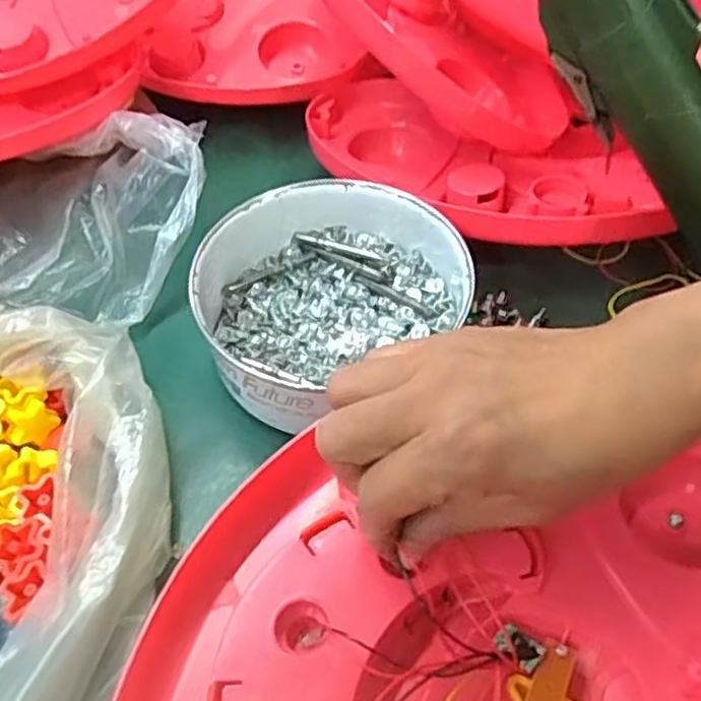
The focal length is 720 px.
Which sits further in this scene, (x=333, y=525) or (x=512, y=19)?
(x=512, y=19)

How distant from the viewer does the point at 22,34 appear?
44.8 centimetres

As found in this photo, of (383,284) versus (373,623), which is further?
(383,284)

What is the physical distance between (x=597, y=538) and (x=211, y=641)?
0.16 meters

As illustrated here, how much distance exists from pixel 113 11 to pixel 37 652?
391mm

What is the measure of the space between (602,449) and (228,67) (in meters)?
0.40

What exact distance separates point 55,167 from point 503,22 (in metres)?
0.30

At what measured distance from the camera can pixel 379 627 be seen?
0.29 m

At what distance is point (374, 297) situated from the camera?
1.359 feet

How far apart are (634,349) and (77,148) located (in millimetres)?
364

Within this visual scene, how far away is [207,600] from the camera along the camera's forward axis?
296mm

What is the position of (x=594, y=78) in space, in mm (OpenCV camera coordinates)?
(112, -125, 331)

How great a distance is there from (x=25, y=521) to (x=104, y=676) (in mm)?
82

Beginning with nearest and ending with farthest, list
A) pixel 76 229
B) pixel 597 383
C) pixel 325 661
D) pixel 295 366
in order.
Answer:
pixel 597 383
pixel 325 661
pixel 295 366
pixel 76 229

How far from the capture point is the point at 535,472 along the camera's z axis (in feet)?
0.78

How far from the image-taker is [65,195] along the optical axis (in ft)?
1.54

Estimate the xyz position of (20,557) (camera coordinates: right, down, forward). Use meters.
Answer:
(-0.148, 0.093, 0.323)

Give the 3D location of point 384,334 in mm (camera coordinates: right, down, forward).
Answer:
(19, -9, 396)

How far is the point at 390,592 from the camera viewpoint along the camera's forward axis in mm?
295

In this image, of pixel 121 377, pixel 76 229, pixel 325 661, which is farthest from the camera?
pixel 76 229

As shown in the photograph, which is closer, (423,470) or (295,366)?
(423,470)

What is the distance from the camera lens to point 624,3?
30.3cm

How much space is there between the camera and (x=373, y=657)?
257 mm
